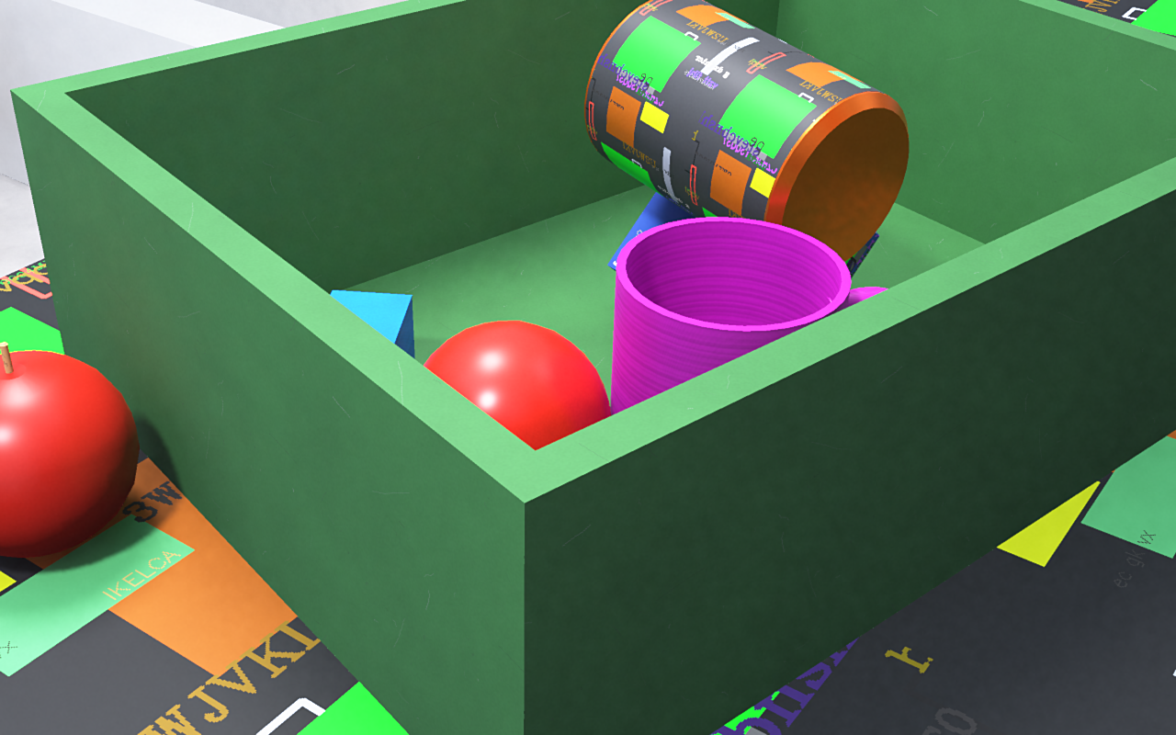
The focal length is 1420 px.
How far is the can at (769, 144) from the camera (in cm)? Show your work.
True size ≈ 12.6 cm
Endpoints: (597, 56), (891, 207)
Size in the image = √((891 - 597)² + (207 - 56)²) = 331 px
Distance = focal length · true size / size in the image = 1420 · 12.6 / 331 = 54.1 cm
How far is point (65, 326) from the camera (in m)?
0.552
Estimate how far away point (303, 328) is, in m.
0.377
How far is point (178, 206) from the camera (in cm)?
43.3
